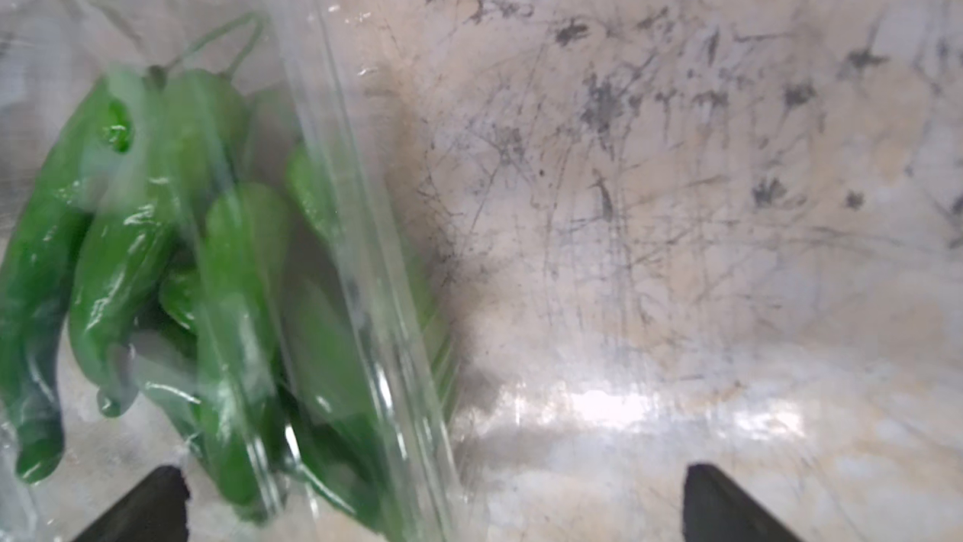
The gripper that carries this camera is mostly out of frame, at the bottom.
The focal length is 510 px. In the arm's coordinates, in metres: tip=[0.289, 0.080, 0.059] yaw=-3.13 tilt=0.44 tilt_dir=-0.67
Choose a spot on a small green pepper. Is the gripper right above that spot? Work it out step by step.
Small green pepper: at (35, 277)
Spot straight below the gripper: (501, 370)
Error right in the image ≈ -0.107 m
Error up in the image ≈ 0.028 m
Image right, in the arm's axes = (cos(yaw), sin(yaw)) = (cos(-3.13), sin(-3.13)) = (-1.000, -0.012)
Image up, in the arm's axes = (-sin(yaw), cos(yaw)) = (0.012, -1.000)
Move = error right × image right + error up × image up = -0.107 × (-1.000, -0.012) + 0.028 × (0.012, -1.000) = (0.107, -0.027) m
Goal = tip + move = (0.289, 0.080) + (0.107, -0.027) = (0.396, 0.053) m
Length of the move = √(0.107² + (-0.027)²) = 0.110 m
Lined up (within 0.02 m)? 0.110 ≥ 0.02, so no
